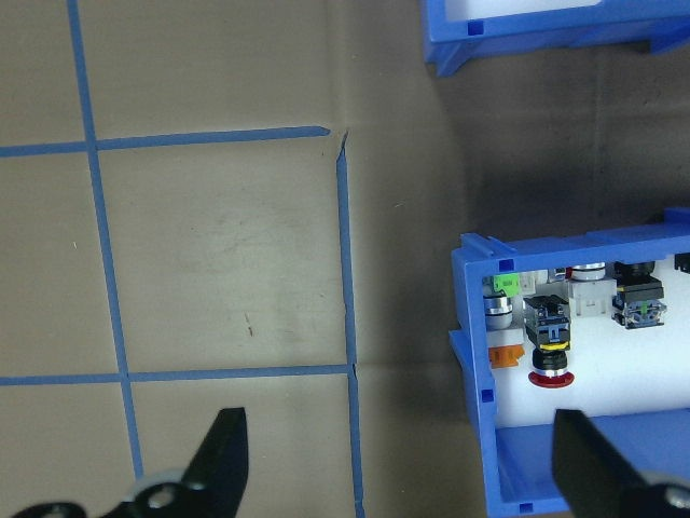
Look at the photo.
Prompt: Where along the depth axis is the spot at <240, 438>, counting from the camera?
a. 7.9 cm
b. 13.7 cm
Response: b

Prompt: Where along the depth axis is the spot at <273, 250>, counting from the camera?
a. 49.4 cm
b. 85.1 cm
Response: a

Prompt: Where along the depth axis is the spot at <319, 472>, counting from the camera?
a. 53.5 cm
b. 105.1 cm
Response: a

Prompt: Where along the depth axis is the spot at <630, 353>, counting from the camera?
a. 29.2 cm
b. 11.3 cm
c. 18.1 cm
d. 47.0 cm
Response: d

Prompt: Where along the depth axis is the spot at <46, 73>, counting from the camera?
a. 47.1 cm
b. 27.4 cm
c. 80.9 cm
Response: a

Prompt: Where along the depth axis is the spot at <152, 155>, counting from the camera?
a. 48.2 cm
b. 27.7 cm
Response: a

